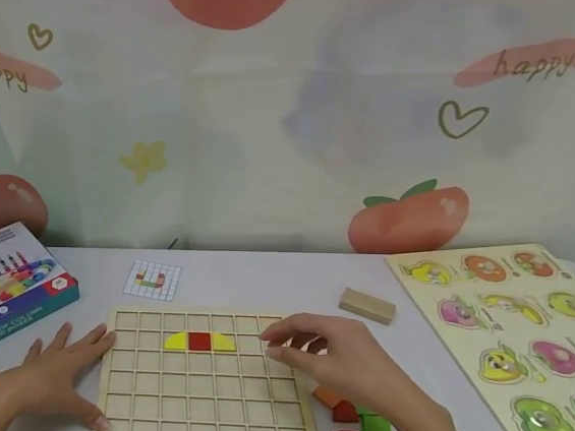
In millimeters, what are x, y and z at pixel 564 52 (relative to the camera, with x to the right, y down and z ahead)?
(277, -194, 636)

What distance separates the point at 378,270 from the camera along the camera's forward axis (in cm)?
74.4

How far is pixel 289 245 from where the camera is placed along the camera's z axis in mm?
778

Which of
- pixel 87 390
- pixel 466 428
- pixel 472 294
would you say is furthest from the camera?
pixel 472 294

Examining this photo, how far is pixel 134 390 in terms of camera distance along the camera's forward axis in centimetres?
52.2

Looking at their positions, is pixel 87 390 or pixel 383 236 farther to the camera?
pixel 383 236

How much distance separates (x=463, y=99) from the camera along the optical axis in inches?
25.24

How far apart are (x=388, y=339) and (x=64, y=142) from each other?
0.474 meters

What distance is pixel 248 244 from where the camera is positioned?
767mm

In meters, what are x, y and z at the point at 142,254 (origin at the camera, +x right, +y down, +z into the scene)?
(-0.205, 0.065, 0.696)

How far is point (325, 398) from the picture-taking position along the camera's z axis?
1.869ft

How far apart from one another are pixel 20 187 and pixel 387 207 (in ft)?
1.680

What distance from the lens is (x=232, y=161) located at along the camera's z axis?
0.647 meters

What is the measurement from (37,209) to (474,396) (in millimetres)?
586

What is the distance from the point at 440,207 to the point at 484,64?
0.226 metres

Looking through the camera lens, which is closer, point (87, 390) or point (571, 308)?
point (87, 390)

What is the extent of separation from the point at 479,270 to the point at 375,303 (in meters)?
0.174

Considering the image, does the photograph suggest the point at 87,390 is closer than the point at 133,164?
Yes

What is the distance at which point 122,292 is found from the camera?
0.626 meters

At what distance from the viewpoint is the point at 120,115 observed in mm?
551

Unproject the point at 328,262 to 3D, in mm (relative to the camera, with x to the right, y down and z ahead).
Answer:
(51, 73, 744)

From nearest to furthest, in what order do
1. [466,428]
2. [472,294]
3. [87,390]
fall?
[87,390]
[466,428]
[472,294]

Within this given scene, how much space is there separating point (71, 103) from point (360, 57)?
32.7cm
